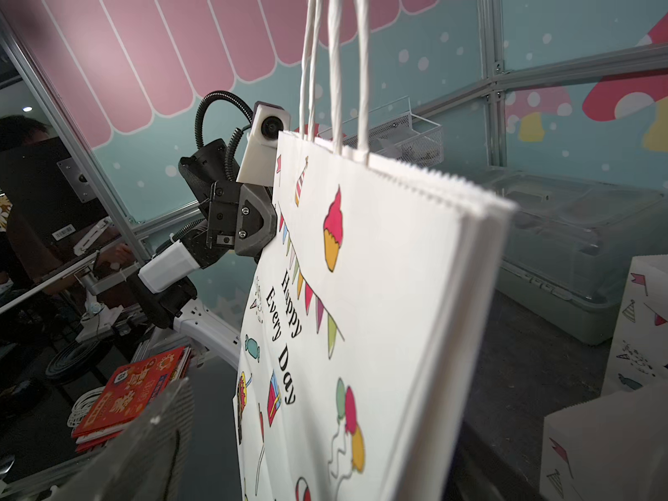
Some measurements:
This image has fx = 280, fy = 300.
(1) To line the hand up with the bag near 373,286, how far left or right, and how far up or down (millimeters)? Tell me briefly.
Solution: Shift it 17 millimetres right and 52 millimetres up.
